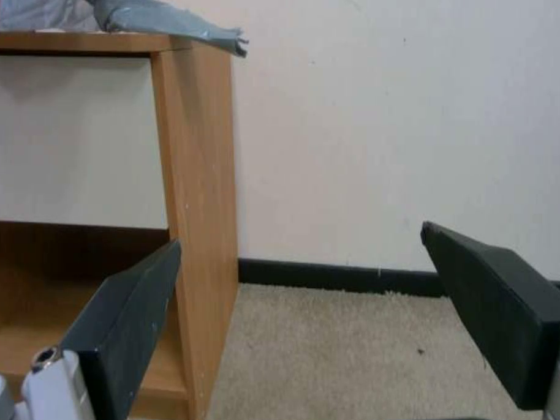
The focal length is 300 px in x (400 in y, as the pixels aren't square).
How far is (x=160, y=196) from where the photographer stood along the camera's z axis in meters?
0.367

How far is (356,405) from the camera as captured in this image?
53.9 centimetres

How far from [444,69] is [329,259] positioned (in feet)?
1.346

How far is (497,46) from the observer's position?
0.603m

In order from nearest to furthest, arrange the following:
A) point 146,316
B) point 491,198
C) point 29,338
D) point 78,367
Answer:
1. point 78,367
2. point 146,316
3. point 29,338
4. point 491,198

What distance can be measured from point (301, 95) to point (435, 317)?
515mm

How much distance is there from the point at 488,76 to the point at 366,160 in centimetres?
27.9

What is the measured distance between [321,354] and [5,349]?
0.577m

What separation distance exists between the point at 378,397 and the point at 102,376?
22.82 inches

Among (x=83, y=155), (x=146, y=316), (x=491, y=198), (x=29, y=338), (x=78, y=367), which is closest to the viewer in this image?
(x=78, y=367)

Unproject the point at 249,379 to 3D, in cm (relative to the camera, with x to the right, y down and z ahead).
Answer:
(-5.8, 24.3, 56.5)

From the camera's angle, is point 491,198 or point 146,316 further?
point 491,198

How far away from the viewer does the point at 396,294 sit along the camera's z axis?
0.775 m

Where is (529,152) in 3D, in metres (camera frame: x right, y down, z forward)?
(0.564, -0.098, 0.664)

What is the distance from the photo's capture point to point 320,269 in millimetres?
764

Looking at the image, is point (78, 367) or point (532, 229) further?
point (532, 229)

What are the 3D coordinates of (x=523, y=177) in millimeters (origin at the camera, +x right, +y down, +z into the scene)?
(564, -56, 682)

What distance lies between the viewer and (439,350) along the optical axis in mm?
644

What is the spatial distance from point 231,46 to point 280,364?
45.7 cm

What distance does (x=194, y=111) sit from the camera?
0.420m

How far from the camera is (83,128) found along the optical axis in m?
0.339

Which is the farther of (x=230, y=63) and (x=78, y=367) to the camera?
(x=230, y=63)

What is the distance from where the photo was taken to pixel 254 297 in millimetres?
740
